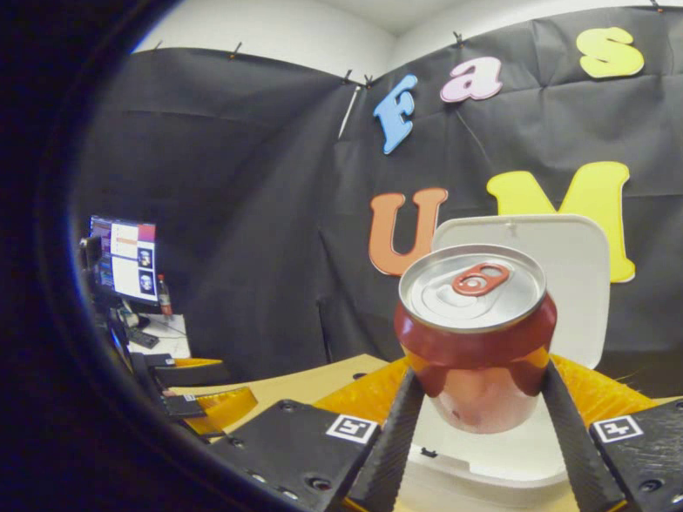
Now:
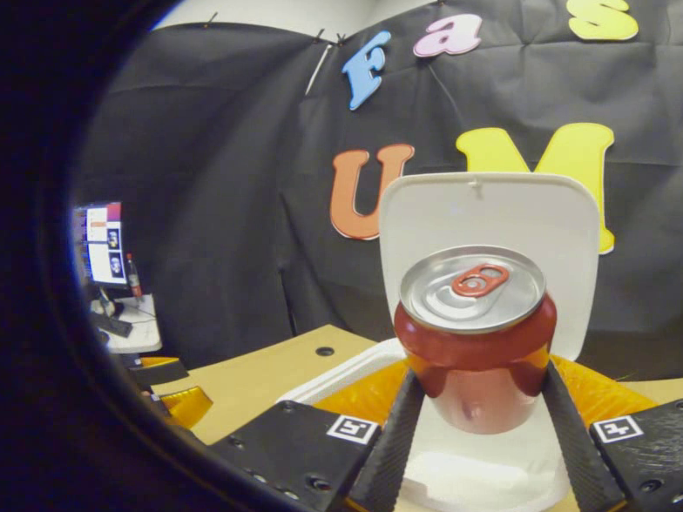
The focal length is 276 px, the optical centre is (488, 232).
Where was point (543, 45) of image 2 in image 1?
[559, 87]
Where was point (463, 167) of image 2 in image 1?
[494, 209]
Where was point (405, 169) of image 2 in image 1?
[440, 211]
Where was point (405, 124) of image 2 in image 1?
[438, 168]
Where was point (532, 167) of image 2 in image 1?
[557, 207]
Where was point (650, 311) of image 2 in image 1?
[671, 331]
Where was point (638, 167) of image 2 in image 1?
[652, 199]
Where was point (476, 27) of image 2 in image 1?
[496, 71]
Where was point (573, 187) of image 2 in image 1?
[587, 224]
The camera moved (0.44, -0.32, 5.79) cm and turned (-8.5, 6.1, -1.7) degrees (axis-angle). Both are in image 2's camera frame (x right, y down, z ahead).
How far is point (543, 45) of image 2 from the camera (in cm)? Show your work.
Same point in image 1: (559, 87)
Lens distortion: too large to triangulate
Depth: about 55.0 cm
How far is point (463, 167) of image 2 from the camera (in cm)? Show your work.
Same point in image 1: (494, 209)
Lens distortion: too large to triangulate
Depth: about 63.3 cm
